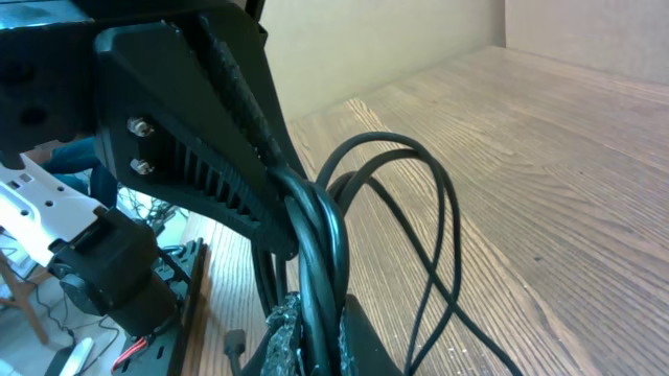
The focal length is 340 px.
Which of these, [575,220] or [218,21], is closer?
[218,21]

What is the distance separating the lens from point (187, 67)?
3.67 inches

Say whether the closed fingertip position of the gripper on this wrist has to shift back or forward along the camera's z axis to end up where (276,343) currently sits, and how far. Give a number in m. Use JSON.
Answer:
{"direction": "back", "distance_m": 0.031}

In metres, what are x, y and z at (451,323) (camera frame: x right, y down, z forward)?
(0.111, 0.128, 0.314)

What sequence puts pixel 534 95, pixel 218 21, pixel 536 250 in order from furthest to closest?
pixel 534 95 > pixel 536 250 > pixel 218 21

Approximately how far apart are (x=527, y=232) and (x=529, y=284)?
0.07 metres

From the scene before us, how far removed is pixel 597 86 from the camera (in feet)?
1.85

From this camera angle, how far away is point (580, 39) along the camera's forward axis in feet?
2.04

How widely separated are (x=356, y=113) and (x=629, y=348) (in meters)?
0.64

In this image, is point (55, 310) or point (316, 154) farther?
point (55, 310)

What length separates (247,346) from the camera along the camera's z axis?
1.196 ft

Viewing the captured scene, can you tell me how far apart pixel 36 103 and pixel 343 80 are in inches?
32.37

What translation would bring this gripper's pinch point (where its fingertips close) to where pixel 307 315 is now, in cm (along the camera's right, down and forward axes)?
(-0.5, -0.5, -1.8)

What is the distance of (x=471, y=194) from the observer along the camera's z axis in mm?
447

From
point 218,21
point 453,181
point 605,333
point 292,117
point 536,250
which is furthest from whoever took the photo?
point 292,117

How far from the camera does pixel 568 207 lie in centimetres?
37.9

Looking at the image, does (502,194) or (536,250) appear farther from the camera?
(502,194)

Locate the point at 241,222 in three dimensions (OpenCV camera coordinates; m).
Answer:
(-0.030, 0.012, 0.114)

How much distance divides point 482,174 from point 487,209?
0.244 feet

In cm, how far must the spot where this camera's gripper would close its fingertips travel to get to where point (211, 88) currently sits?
7.1

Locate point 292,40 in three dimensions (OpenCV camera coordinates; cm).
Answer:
(-9.3, -34.4, 79.7)

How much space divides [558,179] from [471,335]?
245mm

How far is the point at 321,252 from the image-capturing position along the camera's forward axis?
88 millimetres

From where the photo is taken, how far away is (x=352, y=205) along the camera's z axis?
50.9 cm

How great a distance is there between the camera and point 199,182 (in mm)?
117

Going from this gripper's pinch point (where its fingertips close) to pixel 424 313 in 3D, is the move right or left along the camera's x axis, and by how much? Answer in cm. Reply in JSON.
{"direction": "right", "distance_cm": 9.1}

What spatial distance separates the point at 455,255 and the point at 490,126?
0.963 ft
